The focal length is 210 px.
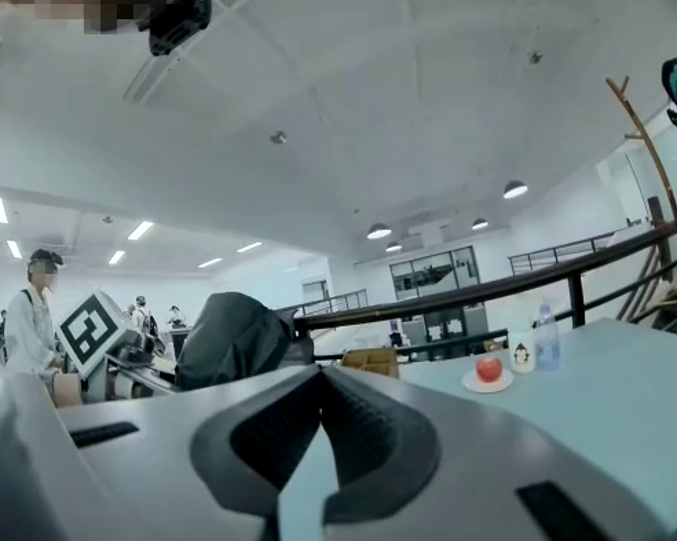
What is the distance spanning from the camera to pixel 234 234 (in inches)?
105.10

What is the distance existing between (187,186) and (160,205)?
41.7cm

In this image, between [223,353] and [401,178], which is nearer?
[223,353]

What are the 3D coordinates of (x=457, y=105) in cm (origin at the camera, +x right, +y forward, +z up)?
(188.8, 244.4, 252.3)

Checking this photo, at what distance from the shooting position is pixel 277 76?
1708 millimetres

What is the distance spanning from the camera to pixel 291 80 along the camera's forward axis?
180.5cm

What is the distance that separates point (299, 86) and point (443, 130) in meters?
2.508

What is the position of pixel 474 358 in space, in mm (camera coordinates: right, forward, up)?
(523, 696, -340)

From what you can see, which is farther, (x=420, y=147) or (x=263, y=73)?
(x=420, y=147)

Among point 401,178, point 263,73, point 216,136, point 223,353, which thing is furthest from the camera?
point 401,178

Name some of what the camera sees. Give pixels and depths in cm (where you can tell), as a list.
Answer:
- umbrella (233,340): 19.0 cm
- table (651,379)

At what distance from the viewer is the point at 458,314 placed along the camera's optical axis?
6.917 m

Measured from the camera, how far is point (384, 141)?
3.092 m

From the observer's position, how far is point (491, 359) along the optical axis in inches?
20.35

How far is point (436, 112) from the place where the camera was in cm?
258.0

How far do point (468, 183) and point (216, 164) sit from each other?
5.415m

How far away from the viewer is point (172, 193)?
1836 millimetres

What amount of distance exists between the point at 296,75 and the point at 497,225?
20.397 feet
